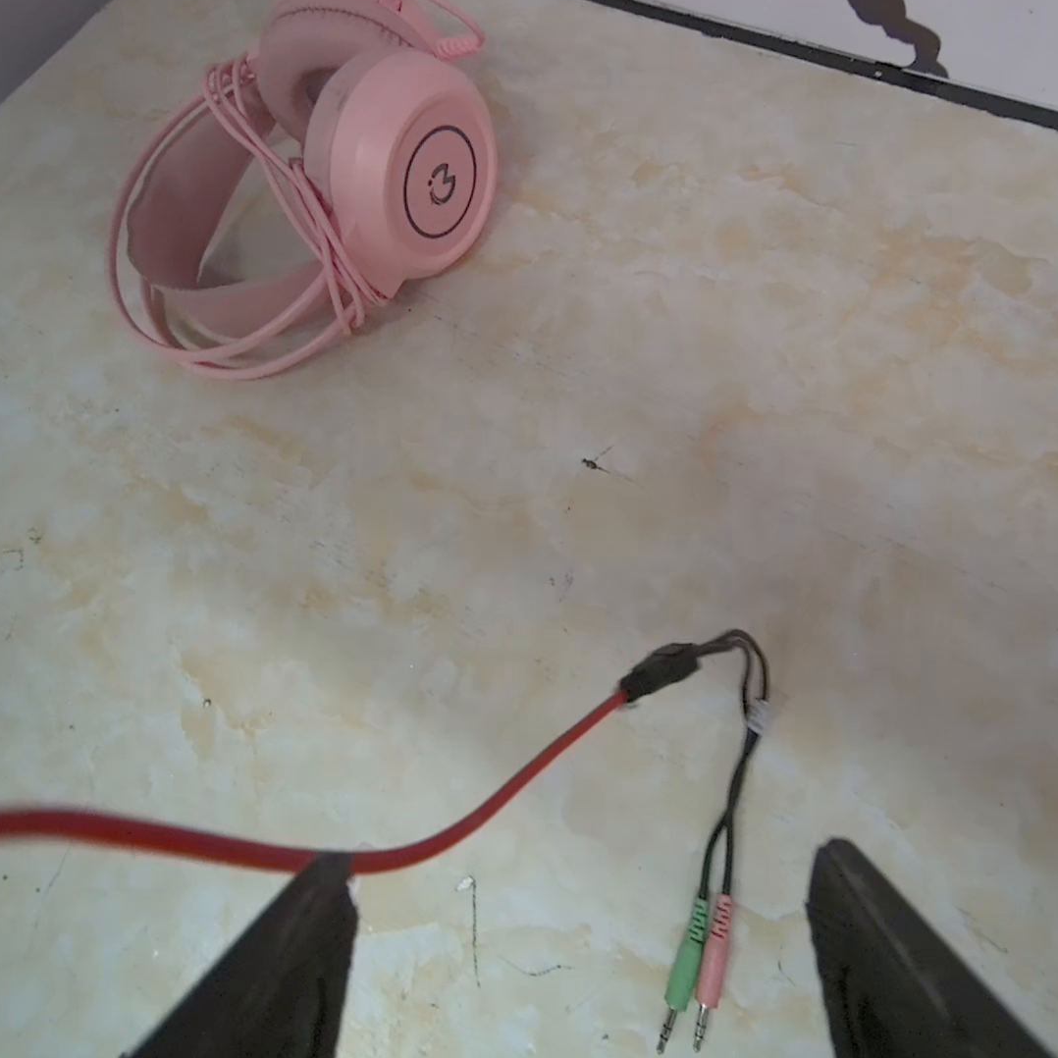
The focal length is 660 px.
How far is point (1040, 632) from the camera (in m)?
0.276
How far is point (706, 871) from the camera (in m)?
0.255
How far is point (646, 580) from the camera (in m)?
0.302
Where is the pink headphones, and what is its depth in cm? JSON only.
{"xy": [387, 183], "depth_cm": 31.0}
